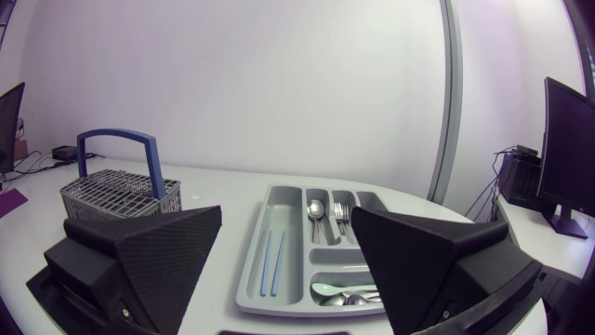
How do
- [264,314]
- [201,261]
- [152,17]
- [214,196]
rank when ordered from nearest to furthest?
[201,261]
[264,314]
[214,196]
[152,17]

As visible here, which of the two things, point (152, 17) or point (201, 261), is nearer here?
point (201, 261)

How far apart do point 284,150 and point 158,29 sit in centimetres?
78.0

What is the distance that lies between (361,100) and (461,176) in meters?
0.690

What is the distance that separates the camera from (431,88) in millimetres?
751

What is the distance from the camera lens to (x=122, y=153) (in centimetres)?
78.7

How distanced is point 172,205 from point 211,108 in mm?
540

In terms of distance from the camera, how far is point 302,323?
0.208 m

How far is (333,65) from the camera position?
73.5cm

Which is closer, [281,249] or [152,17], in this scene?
[281,249]

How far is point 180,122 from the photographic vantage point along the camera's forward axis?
769mm

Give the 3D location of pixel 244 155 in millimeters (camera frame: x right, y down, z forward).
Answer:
(-174, -4, 807)

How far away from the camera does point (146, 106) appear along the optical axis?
0.747 metres

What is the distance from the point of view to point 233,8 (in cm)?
66.7

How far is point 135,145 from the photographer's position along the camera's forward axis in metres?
0.782

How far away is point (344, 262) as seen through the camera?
0.310m

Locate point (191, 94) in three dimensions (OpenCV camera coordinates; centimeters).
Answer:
(-38.1, -24.6, 74.5)

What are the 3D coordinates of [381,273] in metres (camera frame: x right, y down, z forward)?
(0.037, 0.046, 0.069)

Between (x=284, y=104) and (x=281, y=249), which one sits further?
(x=284, y=104)

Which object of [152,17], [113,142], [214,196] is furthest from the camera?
[113,142]

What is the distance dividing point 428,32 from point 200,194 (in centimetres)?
113.2

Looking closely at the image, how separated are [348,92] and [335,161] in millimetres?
273

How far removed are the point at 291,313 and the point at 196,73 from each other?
82.0cm
